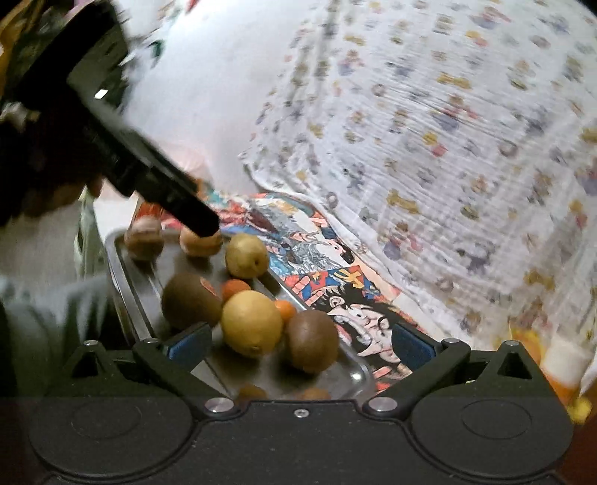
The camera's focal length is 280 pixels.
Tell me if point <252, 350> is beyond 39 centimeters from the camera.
no
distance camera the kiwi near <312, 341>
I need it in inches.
around 9.6 inches
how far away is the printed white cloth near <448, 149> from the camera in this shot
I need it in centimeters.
around 45.1 centimeters
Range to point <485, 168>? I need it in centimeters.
around 40.8 centimeters
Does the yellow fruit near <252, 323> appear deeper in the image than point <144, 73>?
no
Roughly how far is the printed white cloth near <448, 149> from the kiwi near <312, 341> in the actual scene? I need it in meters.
around 0.441 meters
